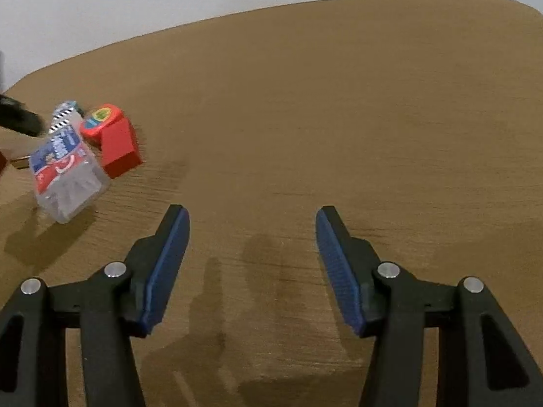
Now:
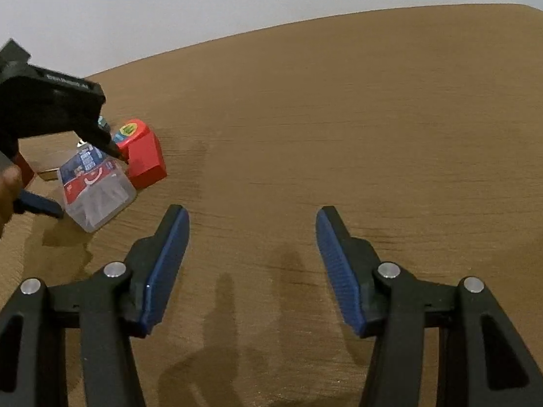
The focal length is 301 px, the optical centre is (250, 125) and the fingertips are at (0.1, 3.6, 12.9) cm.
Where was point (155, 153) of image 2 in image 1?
[129, 140]
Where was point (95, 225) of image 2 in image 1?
[68, 216]
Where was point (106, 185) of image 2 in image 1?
[78, 174]
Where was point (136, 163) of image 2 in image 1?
[109, 150]
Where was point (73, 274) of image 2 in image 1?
[46, 268]
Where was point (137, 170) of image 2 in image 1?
[110, 157]
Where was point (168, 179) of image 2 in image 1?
[143, 168]
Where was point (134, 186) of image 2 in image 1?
[107, 174]
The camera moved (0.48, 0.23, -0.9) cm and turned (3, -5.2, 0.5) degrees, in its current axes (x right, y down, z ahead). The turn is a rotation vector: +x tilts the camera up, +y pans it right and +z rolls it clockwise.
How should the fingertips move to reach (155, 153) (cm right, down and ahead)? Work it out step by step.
In image 1: (129, 140)
Lens distortion: small
Without the rotation = (129, 140) rotated by (-3, 5.2, -0.5) degrees = (159, 156)
Parallax in x = 159 - 155 = 4 px, too small to triangulate
Depth: about 29.1 cm
Right of the camera: about -9.5 cm
Down from the camera: about 2.8 cm
From the fingertips = (right, down, depth) - fingertips = (-9.5, 2.8, 29.1) - (0.1, 3.6, 12.9) = (-9.6, -0.8, 16.2) cm
Would closing now pinch that exact spot? no
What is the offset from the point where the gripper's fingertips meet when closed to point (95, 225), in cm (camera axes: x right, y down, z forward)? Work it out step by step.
In image 1: (68, 216)
Lens distortion: too large to triangulate
Depth: about 25.3 cm
Right of the camera: about -15.1 cm
Down from the camera: about 9.7 cm
From the fingertips = (right, down, depth) - fingertips = (-15.1, 9.7, 25.3) - (0.1, 3.6, 12.9) = (-15.2, 6.1, 12.4) cm
Would closing now pinch that exact spot? no
